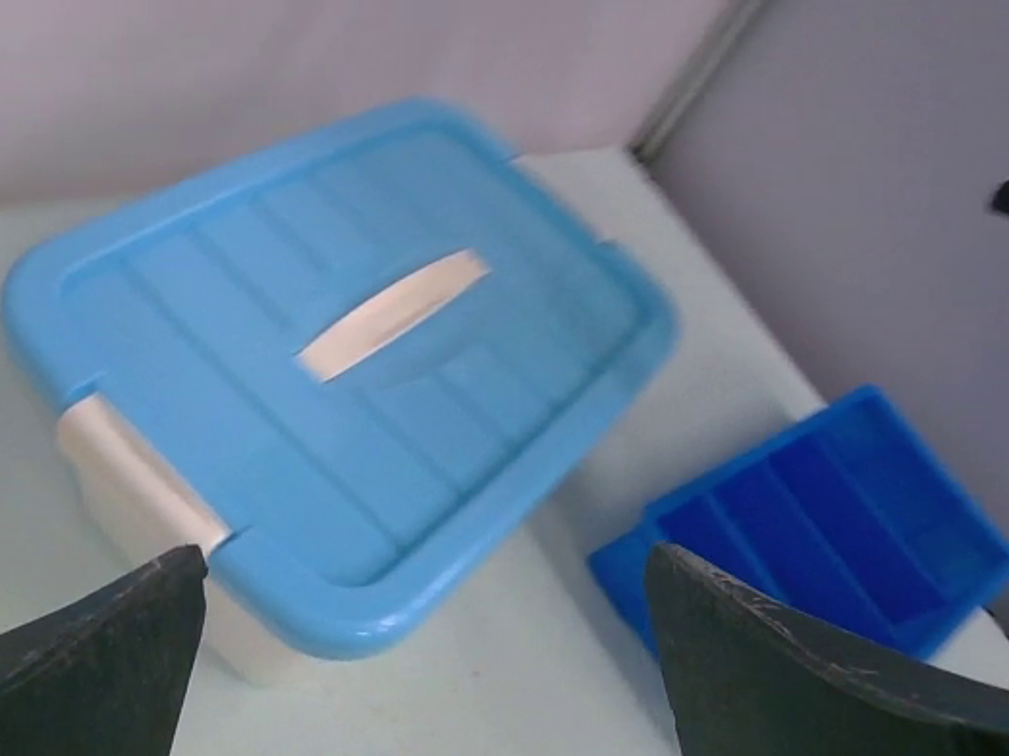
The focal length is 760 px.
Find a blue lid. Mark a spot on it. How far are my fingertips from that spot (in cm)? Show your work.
Where the fingertips would meet: pixel (423, 558), depth ≈ 14.9 cm
Blue lid: pixel (363, 486), depth ≈ 33.2 cm
Ahead = object depth - fingertip depth = 33.2 - 14.9 = 18.3 cm
Right of the fingertips ≈ -2.9 cm
Down from the fingertips ≈ -1.0 cm
Straight-line distance = √(ahead² + right² + down²) = √(18.3² + (-2.9)² + (-1.0)²) = 18.6 cm
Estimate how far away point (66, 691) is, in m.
0.092
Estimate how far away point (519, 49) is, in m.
0.709
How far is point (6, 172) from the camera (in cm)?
54.4
